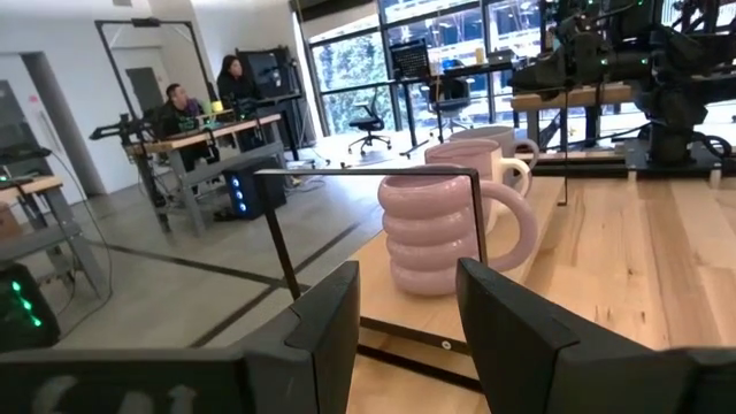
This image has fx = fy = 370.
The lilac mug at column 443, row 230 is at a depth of thirty-one centimetres.
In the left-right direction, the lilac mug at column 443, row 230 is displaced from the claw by five centimetres right.
